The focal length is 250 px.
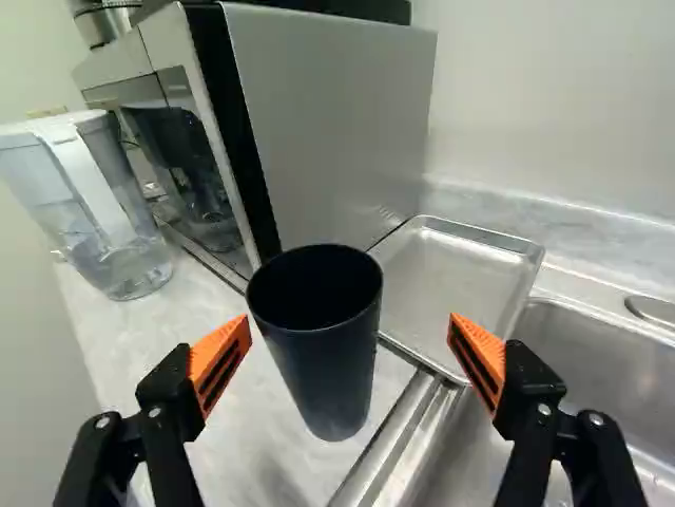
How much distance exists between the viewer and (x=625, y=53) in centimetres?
30.5

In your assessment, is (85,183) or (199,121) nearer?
(199,121)

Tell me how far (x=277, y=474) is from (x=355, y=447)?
0.072 m

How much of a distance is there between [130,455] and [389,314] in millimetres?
291

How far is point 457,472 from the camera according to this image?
25.7cm

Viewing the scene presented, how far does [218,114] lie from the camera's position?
0.193 metres

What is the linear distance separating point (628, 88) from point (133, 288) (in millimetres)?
779

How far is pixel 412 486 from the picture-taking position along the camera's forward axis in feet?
0.693

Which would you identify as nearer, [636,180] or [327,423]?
[327,423]

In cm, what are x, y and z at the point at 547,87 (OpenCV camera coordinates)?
(30.1, -26.8, 37.2)

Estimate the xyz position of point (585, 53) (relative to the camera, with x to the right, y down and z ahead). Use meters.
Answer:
(0.325, -0.290, 0.329)

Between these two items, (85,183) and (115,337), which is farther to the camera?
(115,337)

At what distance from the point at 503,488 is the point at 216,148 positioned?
0.265 metres

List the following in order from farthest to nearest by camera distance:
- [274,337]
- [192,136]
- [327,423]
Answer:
[192,136] > [327,423] > [274,337]

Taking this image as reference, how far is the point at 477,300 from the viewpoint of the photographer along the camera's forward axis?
0.369 meters

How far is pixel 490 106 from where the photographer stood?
428 millimetres

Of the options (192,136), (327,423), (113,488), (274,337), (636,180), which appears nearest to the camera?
(113,488)

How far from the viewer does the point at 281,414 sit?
262 millimetres

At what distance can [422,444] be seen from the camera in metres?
0.234

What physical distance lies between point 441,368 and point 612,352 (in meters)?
0.278

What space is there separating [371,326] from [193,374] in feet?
0.319

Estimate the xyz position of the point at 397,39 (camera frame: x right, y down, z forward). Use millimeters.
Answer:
(61, -278, 308)

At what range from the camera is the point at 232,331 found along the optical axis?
155 mm
